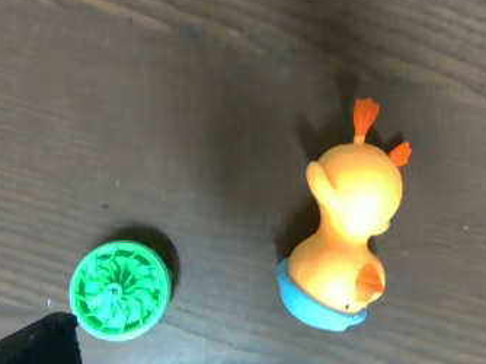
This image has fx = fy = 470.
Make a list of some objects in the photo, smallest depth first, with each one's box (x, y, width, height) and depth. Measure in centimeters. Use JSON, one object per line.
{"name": "orange rubber duck toy", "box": [276, 99, 134, 232], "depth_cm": 23.8}
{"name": "green round plastic toy", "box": [70, 240, 102, 101], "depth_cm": 25.0}

